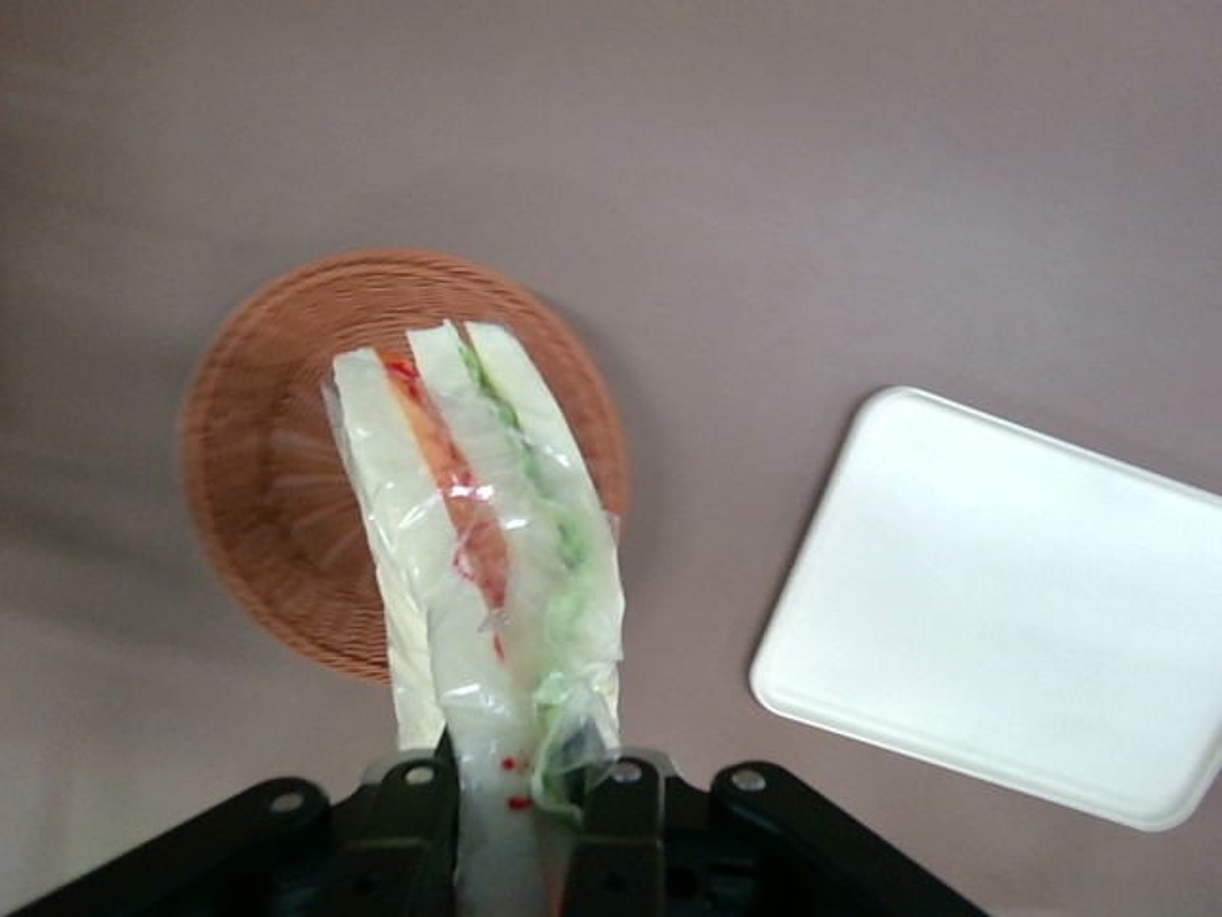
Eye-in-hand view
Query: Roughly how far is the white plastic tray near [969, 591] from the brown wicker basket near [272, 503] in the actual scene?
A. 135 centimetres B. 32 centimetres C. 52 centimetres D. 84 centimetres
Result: C. 52 centimetres
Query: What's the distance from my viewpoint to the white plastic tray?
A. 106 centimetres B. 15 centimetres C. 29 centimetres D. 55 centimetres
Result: D. 55 centimetres
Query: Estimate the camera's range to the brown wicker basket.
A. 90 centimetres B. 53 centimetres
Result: B. 53 centimetres
